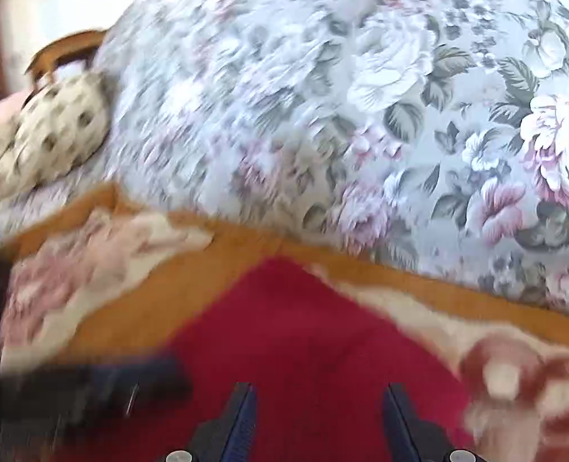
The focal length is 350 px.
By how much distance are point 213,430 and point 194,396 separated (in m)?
0.12

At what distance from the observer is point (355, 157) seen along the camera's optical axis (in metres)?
0.39

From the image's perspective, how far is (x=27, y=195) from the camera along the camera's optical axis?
635 mm

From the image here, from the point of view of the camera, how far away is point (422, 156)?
342mm

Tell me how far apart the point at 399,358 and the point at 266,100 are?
40.2 centimetres

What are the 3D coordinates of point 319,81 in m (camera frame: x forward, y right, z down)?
(0.422, 0.041, -0.196)

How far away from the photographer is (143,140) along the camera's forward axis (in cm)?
66.1

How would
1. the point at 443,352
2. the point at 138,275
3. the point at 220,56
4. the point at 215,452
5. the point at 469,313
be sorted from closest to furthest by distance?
the point at 215,452 < the point at 443,352 < the point at 469,313 < the point at 138,275 < the point at 220,56

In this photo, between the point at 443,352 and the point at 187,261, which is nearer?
the point at 443,352

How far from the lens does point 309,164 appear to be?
0.42m

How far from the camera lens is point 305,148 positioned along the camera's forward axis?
42.8cm

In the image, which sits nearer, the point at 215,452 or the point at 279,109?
the point at 215,452

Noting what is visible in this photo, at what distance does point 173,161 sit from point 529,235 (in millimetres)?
551

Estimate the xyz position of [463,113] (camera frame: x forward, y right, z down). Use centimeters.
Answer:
(31.7, 18.0, -13.2)

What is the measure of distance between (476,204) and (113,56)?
2.839 ft

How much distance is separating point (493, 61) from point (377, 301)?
0.949 feet

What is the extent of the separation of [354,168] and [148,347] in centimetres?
28.9

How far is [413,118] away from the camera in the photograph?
1.149ft

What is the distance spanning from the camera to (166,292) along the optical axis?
38.0 centimetres

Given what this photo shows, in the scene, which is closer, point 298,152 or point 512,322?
point 512,322

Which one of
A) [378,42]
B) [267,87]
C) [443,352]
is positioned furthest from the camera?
[267,87]

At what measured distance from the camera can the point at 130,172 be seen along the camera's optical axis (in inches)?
27.34

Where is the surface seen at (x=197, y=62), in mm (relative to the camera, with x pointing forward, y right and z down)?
(562, -157, -308)
